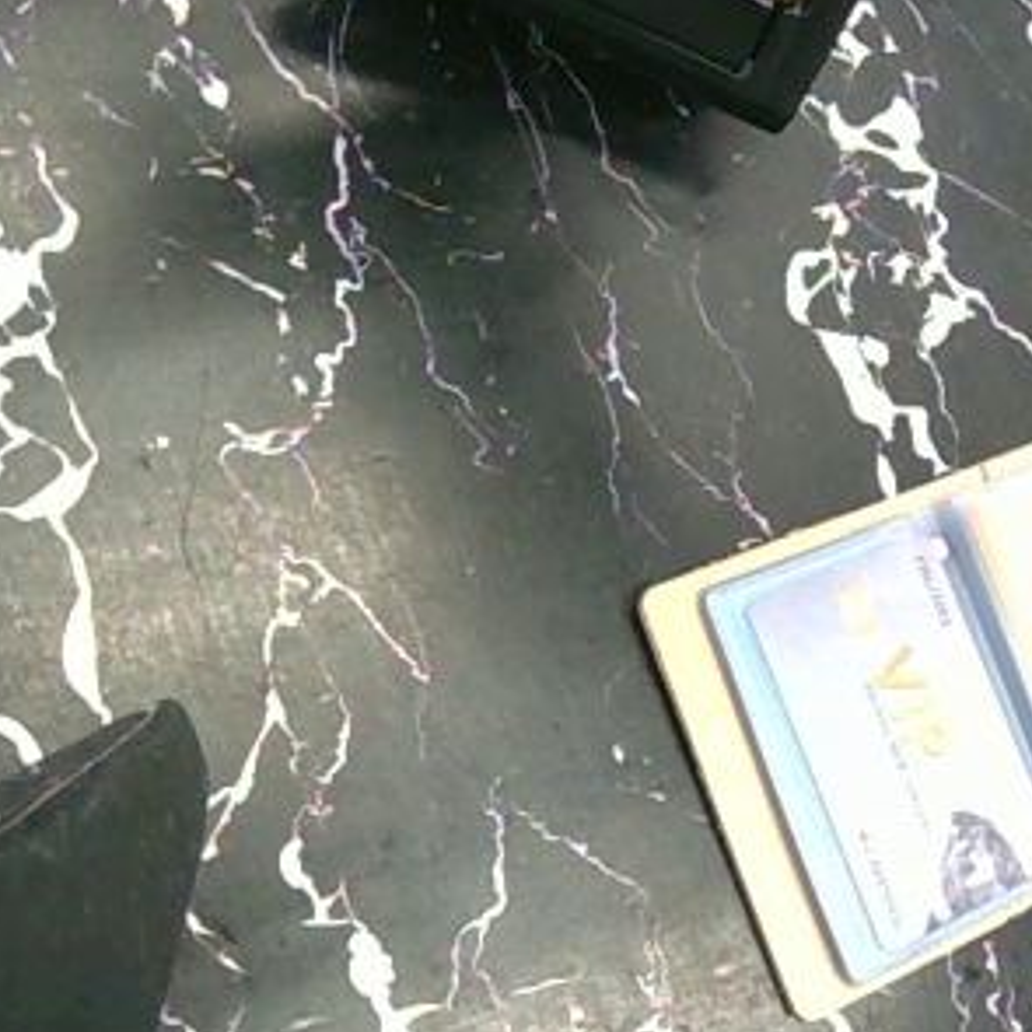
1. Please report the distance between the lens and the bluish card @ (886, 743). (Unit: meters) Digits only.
0.354
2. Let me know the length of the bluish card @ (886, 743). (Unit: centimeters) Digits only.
9.4
